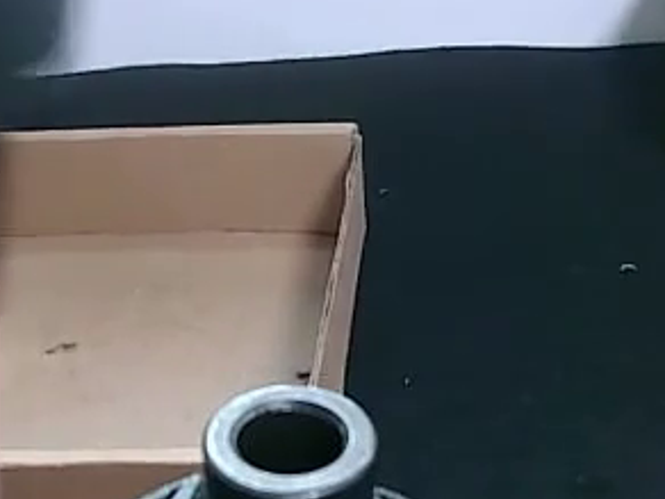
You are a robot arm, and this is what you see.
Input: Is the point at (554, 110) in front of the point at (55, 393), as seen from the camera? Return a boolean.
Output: false
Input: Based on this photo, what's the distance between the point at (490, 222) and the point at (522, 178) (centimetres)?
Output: 3.0
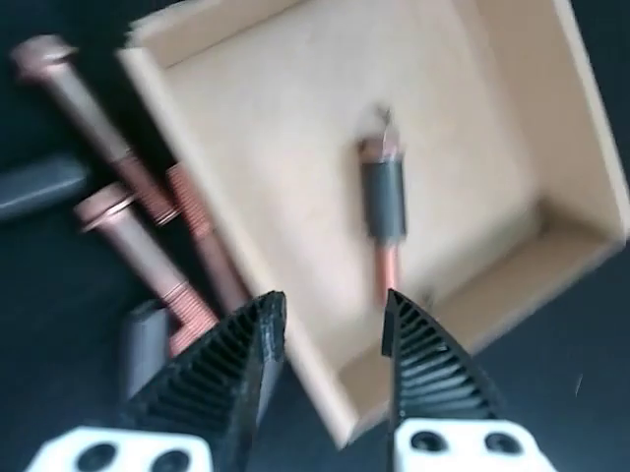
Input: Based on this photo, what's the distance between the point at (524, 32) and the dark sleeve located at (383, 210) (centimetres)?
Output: 10.1
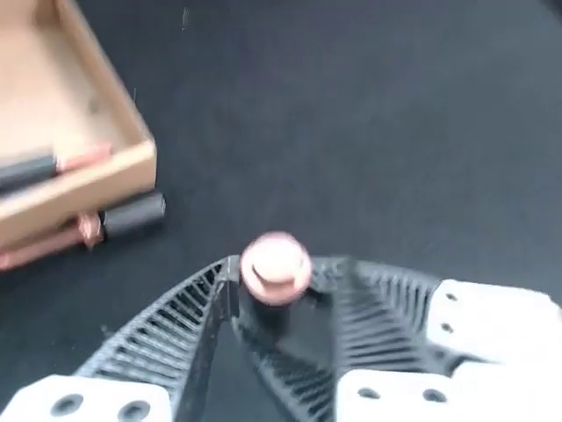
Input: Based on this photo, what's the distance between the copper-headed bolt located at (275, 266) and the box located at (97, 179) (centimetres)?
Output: 13.0
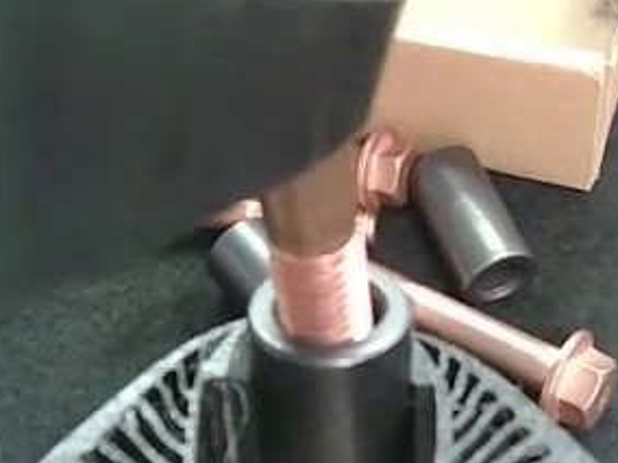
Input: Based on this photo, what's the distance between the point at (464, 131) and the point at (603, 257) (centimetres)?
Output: 4.4
